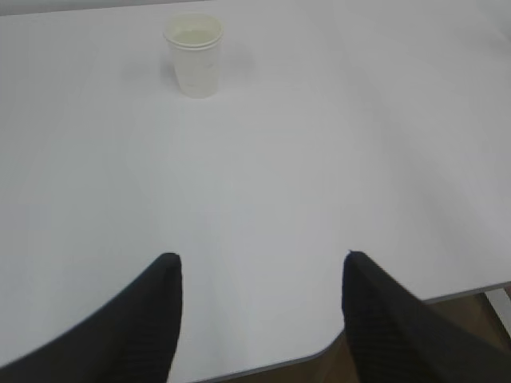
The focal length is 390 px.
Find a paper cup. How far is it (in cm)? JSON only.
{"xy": [194, 56], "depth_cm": 47.3}
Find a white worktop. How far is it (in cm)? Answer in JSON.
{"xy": [264, 183], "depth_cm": 44.1}
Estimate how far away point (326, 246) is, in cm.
39.3
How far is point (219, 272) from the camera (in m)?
0.37
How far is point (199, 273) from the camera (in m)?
0.37
